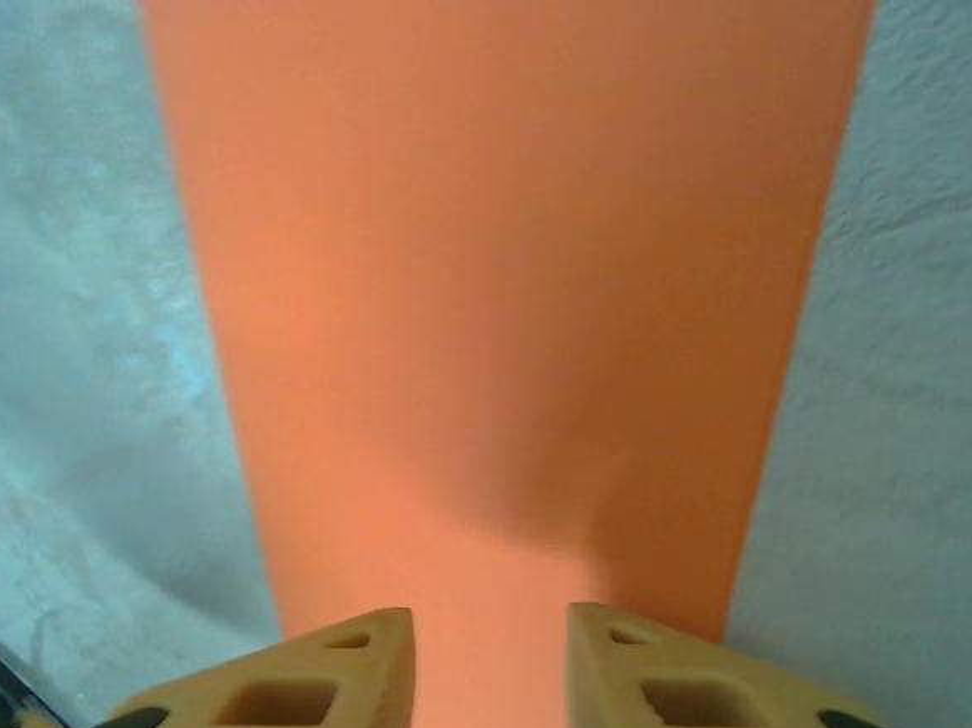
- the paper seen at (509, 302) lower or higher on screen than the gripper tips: higher
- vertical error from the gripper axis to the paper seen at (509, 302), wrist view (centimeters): up 4.6
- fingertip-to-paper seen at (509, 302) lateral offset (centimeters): right 0.2
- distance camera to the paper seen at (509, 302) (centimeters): 8.4
